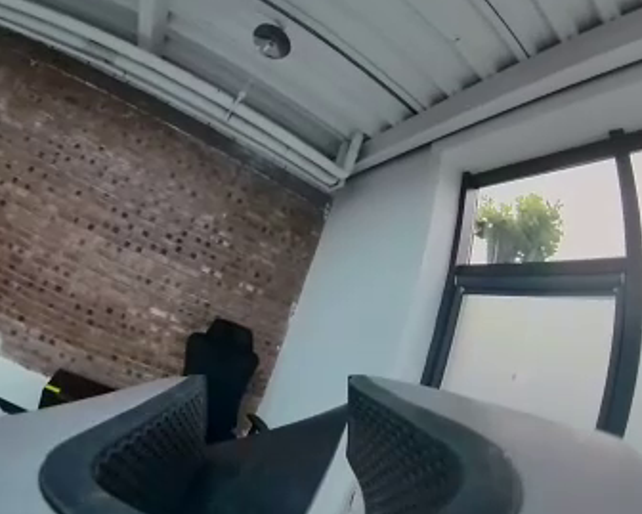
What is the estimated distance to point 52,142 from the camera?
56.48 inches

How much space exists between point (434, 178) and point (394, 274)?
633mm

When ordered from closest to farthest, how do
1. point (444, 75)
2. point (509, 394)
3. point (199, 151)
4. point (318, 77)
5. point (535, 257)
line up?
1. point (509, 394)
2. point (535, 257)
3. point (444, 75)
4. point (318, 77)
5. point (199, 151)

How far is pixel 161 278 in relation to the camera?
186.1 centimetres

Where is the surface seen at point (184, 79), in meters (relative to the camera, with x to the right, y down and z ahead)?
(-0.868, -1.176, 1.564)

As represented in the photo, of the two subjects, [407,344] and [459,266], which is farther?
[459,266]

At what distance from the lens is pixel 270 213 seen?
232.5cm

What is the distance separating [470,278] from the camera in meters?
1.53

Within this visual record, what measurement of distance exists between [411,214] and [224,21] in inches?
68.35

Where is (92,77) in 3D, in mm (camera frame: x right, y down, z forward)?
(-1716, -1393, 1564)

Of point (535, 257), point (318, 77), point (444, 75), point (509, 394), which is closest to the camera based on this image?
point (509, 394)

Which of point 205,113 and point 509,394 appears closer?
point 509,394

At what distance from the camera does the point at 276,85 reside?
1969mm

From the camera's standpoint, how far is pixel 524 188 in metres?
1.52

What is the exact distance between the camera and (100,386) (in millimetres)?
1545

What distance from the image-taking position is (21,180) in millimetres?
1328

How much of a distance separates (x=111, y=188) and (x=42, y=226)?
56.4 cm

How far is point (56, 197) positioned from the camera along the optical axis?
147.0cm

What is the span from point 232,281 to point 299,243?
2.162 ft

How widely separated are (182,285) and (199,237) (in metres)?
0.38

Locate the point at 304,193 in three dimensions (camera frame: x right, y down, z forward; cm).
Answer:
(-13.6, -55.6, 250.6)

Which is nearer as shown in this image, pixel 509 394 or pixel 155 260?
pixel 509 394

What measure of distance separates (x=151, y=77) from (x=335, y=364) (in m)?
2.25
